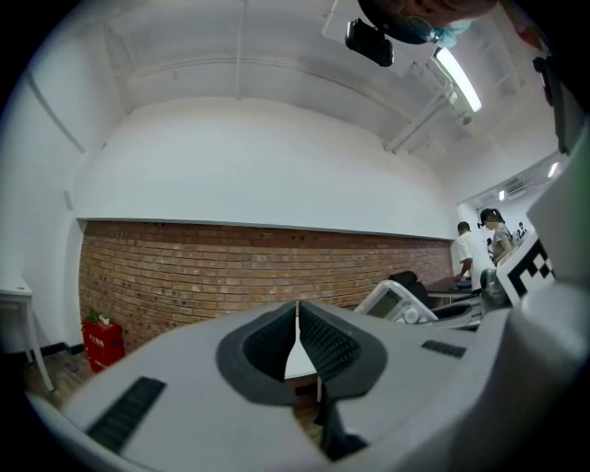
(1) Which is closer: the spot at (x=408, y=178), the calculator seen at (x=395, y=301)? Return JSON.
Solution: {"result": "calculator seen at (x=395, y=301)"}
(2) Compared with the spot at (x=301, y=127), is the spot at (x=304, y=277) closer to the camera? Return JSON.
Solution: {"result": true}
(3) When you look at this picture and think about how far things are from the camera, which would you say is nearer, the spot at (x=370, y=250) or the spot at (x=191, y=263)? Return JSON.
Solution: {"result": "spot at (x=191, y=263)"}
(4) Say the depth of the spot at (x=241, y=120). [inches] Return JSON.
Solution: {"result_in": 44.1}
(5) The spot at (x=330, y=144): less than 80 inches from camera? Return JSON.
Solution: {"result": true}
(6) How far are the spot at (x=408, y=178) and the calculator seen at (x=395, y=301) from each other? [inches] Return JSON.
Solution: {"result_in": 91.8}
